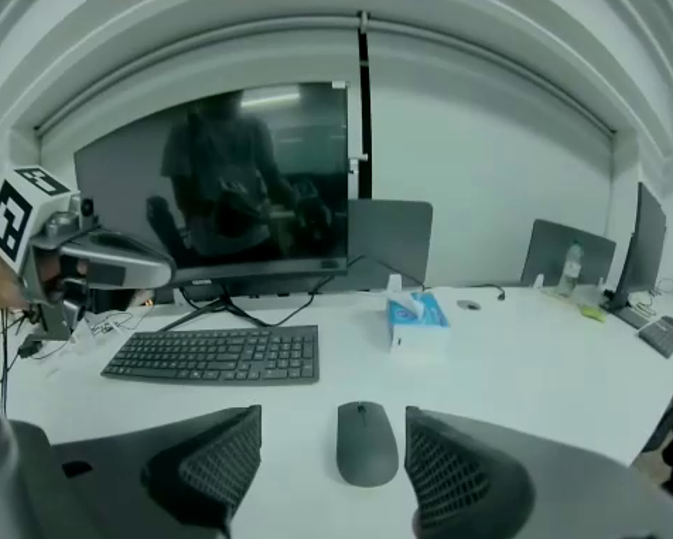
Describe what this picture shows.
A gripper's two dark jaws reach over a white desk with a computer mouse, a black keyboard, a tissue box and several monitors.

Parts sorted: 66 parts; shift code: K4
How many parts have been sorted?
66 parts

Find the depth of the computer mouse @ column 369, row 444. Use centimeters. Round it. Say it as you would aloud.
sixteen centimetres

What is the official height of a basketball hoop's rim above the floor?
10 feet (about 3.05 m)

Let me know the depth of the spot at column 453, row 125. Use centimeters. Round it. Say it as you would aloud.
seventy-two centimetres

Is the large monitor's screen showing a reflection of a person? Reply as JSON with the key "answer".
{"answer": "yes"}

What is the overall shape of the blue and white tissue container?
A rectangular box

